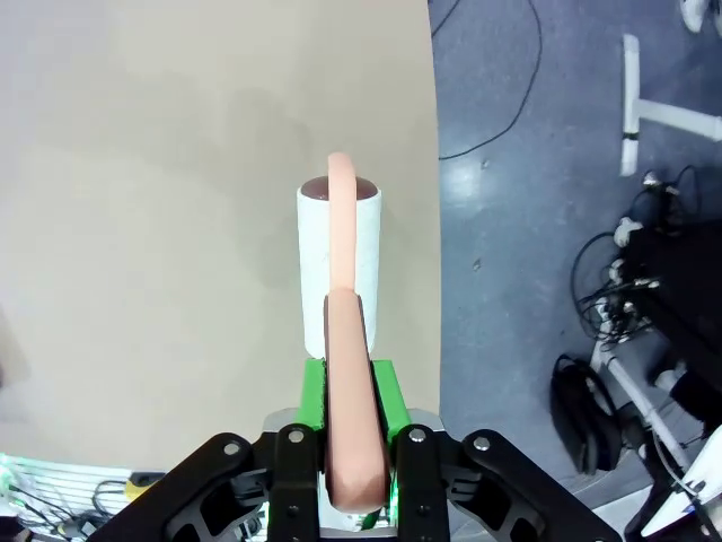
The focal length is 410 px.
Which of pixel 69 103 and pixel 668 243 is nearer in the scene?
pixel 69 103

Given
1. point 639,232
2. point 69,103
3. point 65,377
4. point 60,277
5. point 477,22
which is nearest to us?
point 69,103

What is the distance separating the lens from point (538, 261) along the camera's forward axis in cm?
143.7

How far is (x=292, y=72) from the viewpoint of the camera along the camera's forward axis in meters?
0.253

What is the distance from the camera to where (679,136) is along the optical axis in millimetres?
1253

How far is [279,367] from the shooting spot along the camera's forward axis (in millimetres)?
359

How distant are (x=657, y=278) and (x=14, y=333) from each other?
5.193ft

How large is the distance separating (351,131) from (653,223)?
1.682 meters

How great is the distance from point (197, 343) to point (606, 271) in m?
1.626

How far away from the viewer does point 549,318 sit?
5.107ft

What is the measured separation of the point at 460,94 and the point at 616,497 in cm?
275.3

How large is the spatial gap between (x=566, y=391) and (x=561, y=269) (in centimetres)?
51.4

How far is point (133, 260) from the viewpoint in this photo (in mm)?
301

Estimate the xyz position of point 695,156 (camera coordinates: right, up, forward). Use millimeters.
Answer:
(1436, 527, 1293)

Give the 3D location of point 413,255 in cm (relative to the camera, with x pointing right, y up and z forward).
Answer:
(4.1, 1.8, 32.7)

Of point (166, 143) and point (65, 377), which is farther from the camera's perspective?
point (65, 377)

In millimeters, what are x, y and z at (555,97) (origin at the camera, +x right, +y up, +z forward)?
(645, 605, 1177)

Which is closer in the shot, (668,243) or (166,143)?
(166,143)

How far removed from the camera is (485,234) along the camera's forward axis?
1.372 meters

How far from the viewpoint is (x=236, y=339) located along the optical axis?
1.122 ft

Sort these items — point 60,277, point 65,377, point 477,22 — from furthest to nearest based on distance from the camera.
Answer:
1. point 477,22
2. point 65,377
3. point 60,277

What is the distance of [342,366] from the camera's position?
140mm

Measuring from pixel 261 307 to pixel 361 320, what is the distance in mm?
185
